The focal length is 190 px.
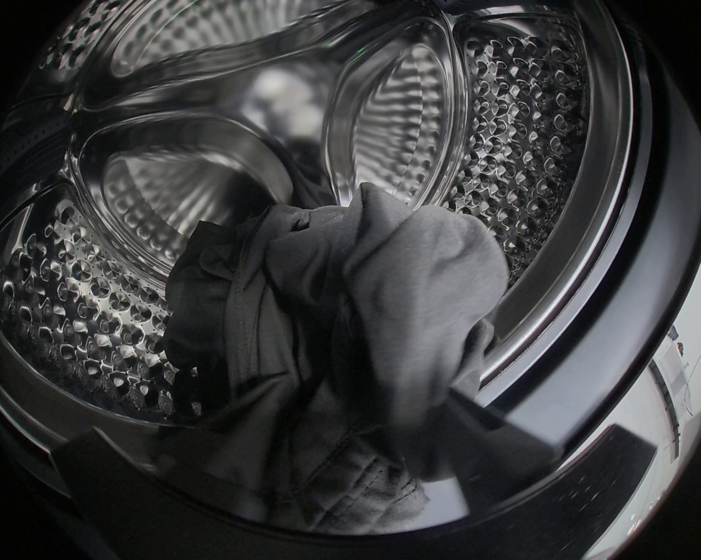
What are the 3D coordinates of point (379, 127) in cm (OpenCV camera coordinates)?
(3.4, -17.1, 17.6)

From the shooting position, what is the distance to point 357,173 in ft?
0.643

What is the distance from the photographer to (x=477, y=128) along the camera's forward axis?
0.173 m

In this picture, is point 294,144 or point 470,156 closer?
point 294,144

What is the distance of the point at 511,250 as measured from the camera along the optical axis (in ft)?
0.561

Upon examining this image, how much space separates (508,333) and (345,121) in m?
0.220

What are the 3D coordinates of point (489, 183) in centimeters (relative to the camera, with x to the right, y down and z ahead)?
(17.0, -11.6, 18.1)

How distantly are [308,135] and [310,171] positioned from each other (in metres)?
0.034

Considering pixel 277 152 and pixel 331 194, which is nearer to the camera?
pixel 277 152

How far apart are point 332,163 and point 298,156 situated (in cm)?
3.3

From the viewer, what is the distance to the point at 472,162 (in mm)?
198

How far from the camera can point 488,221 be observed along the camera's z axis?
0.193 m

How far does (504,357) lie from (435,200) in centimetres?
24.4

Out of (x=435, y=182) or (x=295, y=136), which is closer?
(x=295, y=136)

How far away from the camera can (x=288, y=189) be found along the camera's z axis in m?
0.172

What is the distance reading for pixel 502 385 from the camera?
0.084 metres

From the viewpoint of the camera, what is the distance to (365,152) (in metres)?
0.186

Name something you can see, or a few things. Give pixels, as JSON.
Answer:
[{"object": "steel drum", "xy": [511, 124]}, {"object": "dark grey garment", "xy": [379, 307]}]
